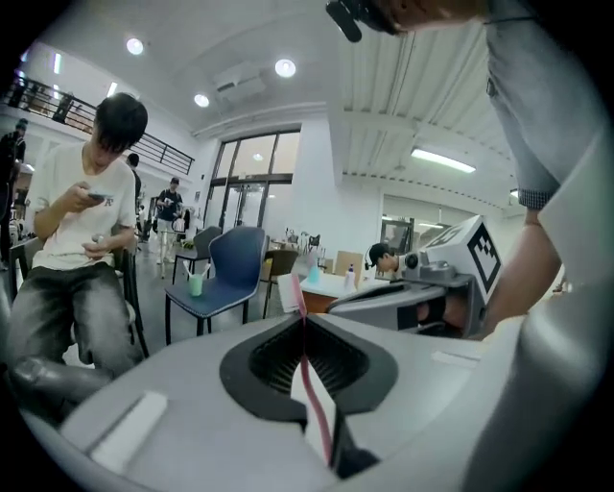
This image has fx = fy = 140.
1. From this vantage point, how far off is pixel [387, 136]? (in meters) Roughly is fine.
approximately 1.9 meters
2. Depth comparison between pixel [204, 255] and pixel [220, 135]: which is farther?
pixel [220, 135]
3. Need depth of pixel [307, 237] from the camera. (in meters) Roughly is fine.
approximately 3.2 meters
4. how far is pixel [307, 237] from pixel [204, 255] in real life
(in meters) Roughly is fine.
approximately 2.1 meters
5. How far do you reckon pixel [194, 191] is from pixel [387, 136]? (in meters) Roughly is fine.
approximately 6.2 meters
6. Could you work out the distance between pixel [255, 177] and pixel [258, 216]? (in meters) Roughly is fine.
approximately 1.3 meters
